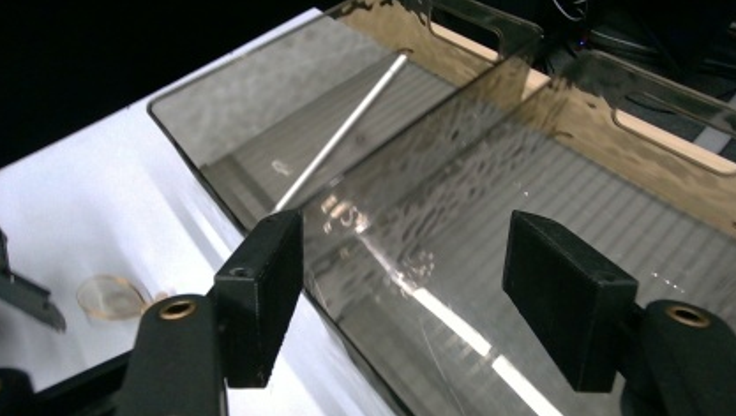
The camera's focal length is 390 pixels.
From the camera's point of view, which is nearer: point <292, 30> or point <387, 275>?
point <387, 275>
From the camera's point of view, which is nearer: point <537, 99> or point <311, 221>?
point <311, 221>
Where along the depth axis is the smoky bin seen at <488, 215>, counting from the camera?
roughly 11.2 inches
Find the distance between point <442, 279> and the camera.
roughly 10.2 inches
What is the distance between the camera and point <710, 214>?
roughly 10.5 inches
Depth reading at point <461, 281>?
roughly 10.1 inches
